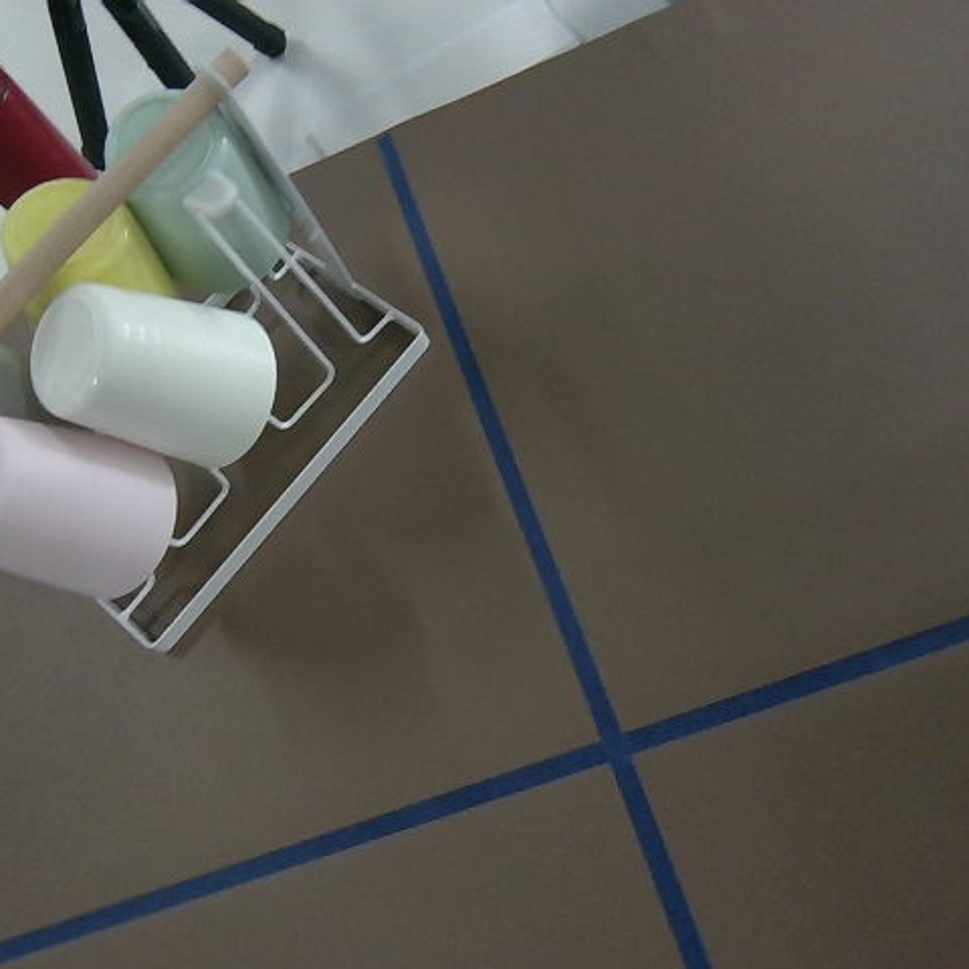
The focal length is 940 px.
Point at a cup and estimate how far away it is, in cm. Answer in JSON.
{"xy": [57, 505], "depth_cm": 37.6}
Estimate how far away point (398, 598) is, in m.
0.467
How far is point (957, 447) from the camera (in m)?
0.422
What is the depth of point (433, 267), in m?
0.533
